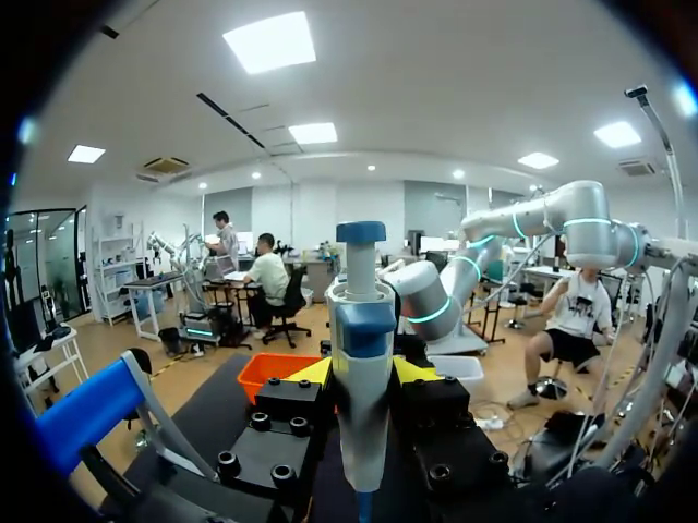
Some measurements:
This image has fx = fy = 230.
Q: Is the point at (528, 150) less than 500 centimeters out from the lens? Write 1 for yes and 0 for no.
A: 1
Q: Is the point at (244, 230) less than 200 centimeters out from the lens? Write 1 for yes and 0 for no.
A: 0
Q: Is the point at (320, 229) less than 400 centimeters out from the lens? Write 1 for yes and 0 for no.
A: 0
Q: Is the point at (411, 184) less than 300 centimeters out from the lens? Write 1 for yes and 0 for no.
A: 0
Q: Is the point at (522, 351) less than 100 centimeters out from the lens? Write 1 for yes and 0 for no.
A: 0
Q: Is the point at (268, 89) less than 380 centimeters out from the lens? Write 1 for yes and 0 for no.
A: 1
